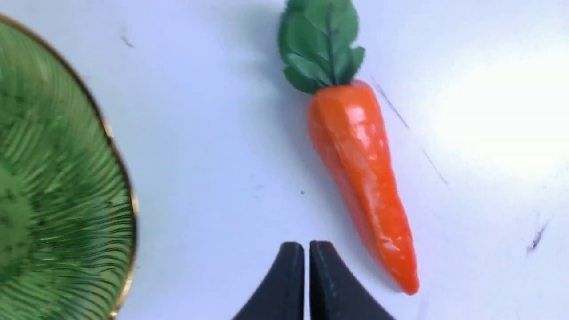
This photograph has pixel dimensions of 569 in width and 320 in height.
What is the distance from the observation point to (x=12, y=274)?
0.24 m

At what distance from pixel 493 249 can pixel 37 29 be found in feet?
1.03

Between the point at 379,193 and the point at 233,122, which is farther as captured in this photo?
the point at 233,122

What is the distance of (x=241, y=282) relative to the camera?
10.10 inches

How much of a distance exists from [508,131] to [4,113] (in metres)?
0.31

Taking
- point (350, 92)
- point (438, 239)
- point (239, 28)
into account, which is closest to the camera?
point (350, 92)

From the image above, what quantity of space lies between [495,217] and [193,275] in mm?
199

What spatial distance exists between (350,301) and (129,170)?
19.9 centimetres

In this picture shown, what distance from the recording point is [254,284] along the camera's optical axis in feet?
0.84

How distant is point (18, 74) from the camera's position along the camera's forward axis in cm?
21.8

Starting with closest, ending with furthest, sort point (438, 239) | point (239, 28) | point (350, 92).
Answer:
1. point (350, 92)
2. point (239, 28)
3. point (438, 239)

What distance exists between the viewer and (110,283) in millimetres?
231

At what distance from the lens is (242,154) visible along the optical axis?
24.9 cm

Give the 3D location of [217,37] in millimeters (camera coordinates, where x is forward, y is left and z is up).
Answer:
(243, 46, 78)

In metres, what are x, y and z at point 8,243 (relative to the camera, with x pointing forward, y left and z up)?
(0.240, 0.170, -0.045)

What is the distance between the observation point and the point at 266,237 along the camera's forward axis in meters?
0.26

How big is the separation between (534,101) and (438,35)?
3.01 inches

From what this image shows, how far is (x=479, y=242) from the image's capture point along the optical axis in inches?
10.48

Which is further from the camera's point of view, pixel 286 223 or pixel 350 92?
pixel 286 223

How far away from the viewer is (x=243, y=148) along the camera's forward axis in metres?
0.25

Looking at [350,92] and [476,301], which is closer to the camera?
[350,92]

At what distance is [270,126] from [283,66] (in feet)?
0.12

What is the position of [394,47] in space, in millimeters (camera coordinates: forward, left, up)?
(251, -63, 75)
